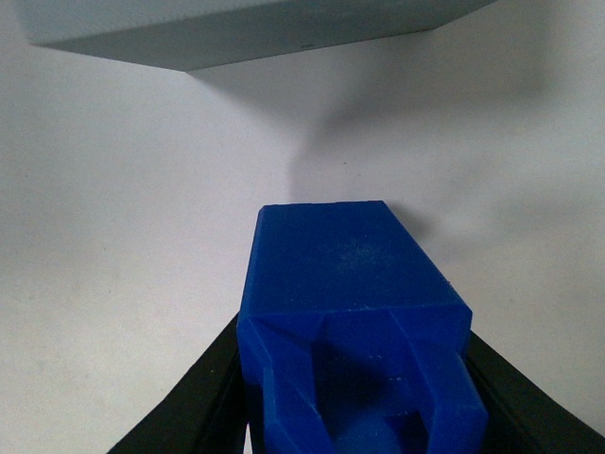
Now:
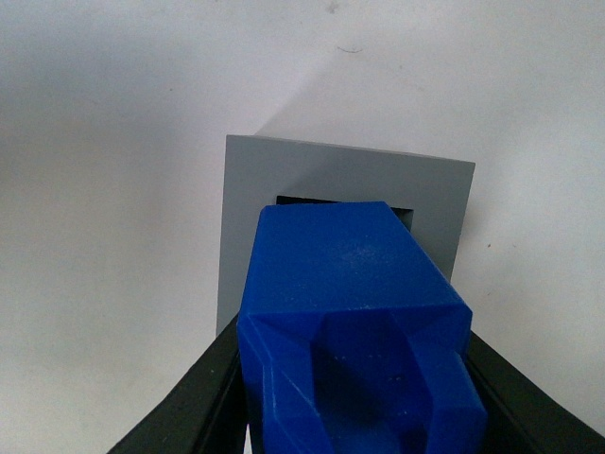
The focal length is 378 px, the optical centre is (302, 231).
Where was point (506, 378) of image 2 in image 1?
on the gripper
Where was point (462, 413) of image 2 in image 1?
on the gripper
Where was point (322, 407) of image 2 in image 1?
on the gripper
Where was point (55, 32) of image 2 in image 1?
out of view
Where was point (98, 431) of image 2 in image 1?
[56, 356]
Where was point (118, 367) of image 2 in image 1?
[43, 256]
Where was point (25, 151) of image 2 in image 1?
out of view
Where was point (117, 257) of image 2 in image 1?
out of view
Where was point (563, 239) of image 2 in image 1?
out of view
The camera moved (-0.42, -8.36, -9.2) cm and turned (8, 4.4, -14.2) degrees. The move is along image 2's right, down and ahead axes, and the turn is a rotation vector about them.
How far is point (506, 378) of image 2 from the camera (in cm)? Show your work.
Same point in image 1: it moves with the camera, so can't triangulate
Estimated depth ≈ 7.1 cm
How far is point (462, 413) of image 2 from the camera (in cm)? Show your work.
Same point in image 1: it moves with the camera, so can't triangulate
Estimated depth ≈ 6.0 cm
